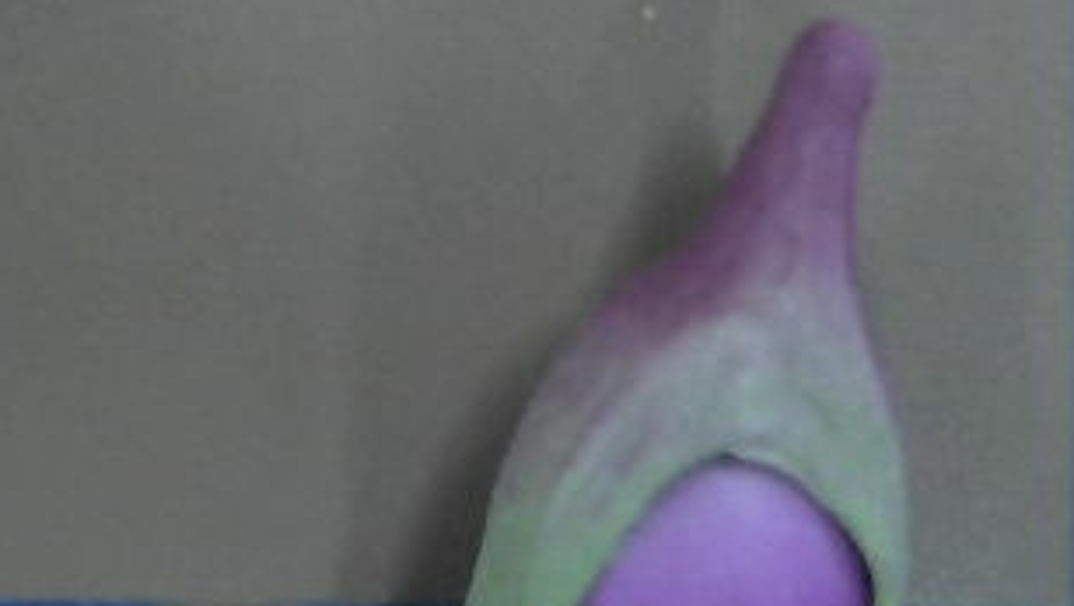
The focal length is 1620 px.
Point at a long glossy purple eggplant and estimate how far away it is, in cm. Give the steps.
Pixel: (694, 551)
Opposite edges: (512, 448), (903, 508)
Span in pixels = sqrt((903 - 512)**2 + (508 - 448)**2) = 396 px
True span ~ 3.3 cm
Depth = focal length * true span / span in pixels = 1620 * 3.3 / 396 = 13.5 cm
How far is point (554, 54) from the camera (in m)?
0.161
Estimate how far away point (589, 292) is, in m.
0.162
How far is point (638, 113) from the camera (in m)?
0.161
